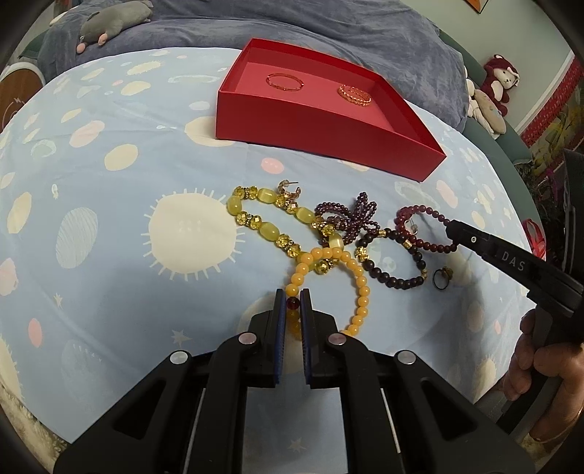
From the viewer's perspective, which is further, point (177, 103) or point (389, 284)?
point (177, 103)

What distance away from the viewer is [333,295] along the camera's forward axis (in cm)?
14.3

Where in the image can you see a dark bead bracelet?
[386,275]

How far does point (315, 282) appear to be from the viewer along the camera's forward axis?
5.66 inches

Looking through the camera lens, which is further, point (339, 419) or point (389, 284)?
point (389, 284)

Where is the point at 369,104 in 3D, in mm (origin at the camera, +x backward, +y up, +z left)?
(-318, 225, -132)

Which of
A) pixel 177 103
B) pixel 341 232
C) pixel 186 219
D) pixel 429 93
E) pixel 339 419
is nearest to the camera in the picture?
pixel 339 419

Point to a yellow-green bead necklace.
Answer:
(268, 227)

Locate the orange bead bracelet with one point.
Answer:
(360, 291)

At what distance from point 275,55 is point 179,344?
0.406 meters

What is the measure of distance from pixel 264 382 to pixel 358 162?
0.686ft

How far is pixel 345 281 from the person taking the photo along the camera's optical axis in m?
0.150

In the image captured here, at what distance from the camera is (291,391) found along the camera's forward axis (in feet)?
0.350

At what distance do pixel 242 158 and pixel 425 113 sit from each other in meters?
0.521

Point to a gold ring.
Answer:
[442,276]

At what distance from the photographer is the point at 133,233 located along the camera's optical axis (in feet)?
0.402

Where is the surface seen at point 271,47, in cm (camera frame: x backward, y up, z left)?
(-27.0, 31.1, 3.4)

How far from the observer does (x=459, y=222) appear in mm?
166

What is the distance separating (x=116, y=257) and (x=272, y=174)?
134 millimetres

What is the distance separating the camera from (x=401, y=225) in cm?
18.8

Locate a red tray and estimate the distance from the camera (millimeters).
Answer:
[328, 123], 172 millimeters

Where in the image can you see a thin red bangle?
(285, 81)

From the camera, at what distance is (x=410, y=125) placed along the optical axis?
25.3 cm
